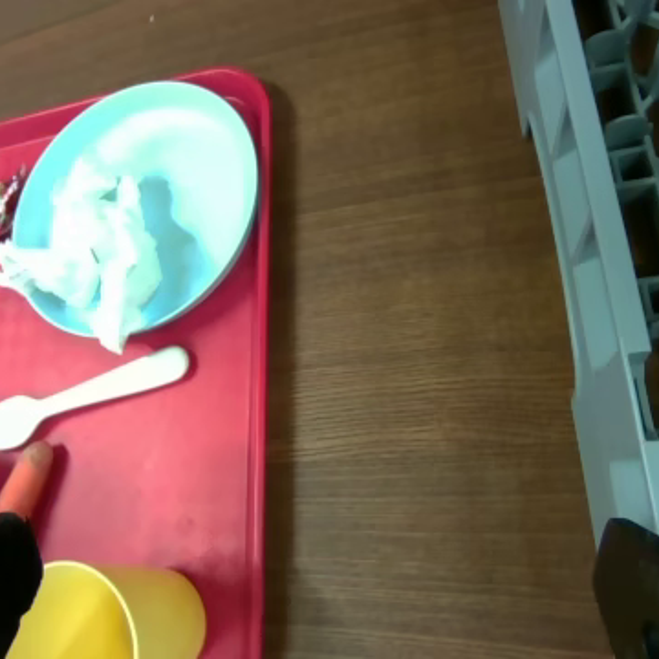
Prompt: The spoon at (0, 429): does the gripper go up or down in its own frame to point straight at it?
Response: You'd move down.

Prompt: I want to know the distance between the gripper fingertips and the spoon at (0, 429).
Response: 34.9 centimeters from the fingertips.

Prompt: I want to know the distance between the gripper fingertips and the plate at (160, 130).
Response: 38.3 centimeters from the fingertips.

